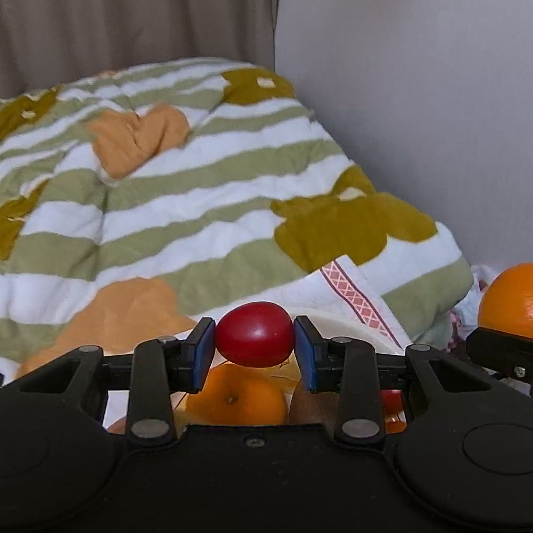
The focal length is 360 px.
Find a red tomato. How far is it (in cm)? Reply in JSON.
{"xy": [255, 333], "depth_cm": 13.7}
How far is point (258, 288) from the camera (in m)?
0.44
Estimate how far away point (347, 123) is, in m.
0.91
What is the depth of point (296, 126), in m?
0.74
